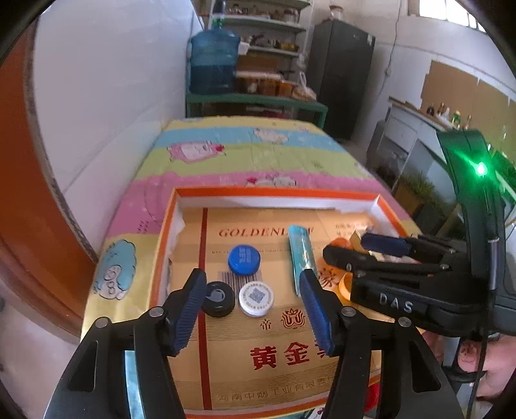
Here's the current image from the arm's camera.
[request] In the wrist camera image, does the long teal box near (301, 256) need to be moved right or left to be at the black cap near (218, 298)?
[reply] left
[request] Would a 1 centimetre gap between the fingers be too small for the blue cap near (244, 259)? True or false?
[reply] True.
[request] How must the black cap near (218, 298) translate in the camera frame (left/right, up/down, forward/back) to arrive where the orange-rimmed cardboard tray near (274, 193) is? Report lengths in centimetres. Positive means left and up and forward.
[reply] -5.4, 9.6, 9.8
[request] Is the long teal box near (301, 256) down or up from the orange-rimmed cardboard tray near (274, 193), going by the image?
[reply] down
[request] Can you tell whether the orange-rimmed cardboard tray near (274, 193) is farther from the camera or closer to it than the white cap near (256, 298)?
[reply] farther
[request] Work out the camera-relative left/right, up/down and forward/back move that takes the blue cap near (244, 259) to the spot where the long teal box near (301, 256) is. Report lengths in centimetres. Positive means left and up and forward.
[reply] -5.6, 0.1, 1.1
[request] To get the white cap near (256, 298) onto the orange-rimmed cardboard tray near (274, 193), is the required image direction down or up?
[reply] up
